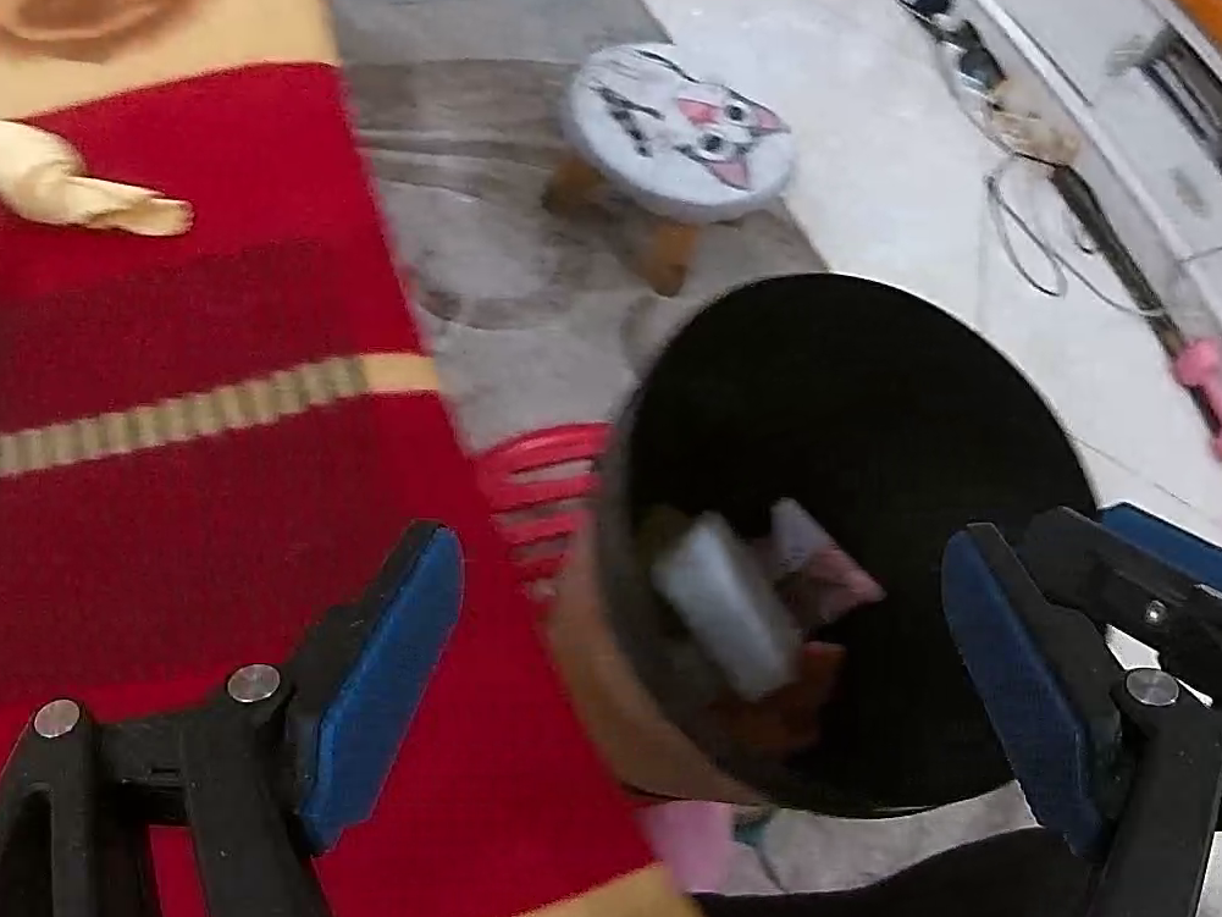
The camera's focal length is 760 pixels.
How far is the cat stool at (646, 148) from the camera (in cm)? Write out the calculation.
True size: about 22.7 cm
Endpoints: (568, 89), (736, 218)
Apparent size = sqrt((736 - 568)^2 + (218 - 89)^2) = 212 px
Depth = focal length * true size / apparent size = 760 * 22.7 / 212 = 81.4 cm
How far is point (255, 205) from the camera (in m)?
0.197
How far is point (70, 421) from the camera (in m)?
0.143
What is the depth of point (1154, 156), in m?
1.242
